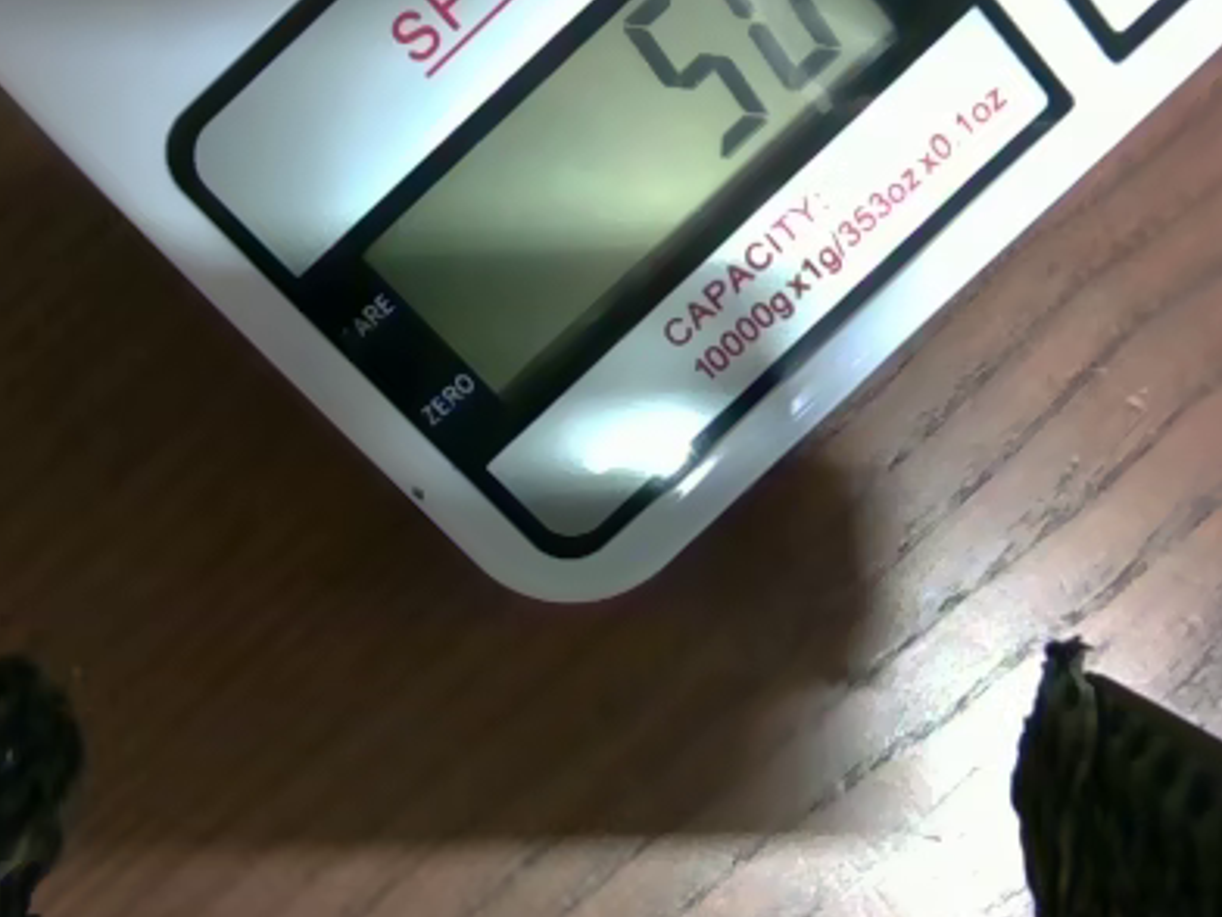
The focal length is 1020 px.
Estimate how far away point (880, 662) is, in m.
0.12
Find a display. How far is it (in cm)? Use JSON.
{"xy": [559, 207], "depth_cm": 9.5}
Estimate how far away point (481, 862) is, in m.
0.12
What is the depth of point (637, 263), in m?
0.10
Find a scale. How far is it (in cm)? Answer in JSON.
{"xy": [581, 104], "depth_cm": 9.4}
